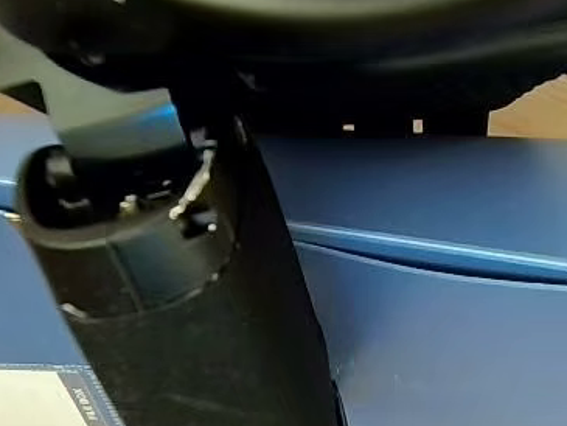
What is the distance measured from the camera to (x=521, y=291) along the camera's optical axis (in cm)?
6.5

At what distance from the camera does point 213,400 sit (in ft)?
0.180

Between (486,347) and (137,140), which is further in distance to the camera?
(486,347)

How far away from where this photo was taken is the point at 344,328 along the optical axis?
75 mm

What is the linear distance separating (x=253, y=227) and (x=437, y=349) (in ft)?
0.142

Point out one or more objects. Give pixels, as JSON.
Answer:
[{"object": "blue folder", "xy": [530, 425]}]

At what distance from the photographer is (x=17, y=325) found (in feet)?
0.303

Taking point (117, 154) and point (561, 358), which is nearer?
point (117, 154)

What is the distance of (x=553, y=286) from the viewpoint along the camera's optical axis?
64 mm

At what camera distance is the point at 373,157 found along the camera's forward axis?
0.079 m

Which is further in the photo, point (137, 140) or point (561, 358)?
point (561, 358)

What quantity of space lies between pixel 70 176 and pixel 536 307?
0.064 metres

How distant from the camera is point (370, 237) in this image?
0.216ft

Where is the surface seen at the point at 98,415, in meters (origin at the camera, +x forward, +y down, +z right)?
(0.111, 0.047, -0.043)

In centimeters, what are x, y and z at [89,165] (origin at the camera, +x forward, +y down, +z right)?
(5.1, -0.5, -2.0)

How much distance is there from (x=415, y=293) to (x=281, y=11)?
42mm

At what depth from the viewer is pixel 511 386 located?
0.260ft
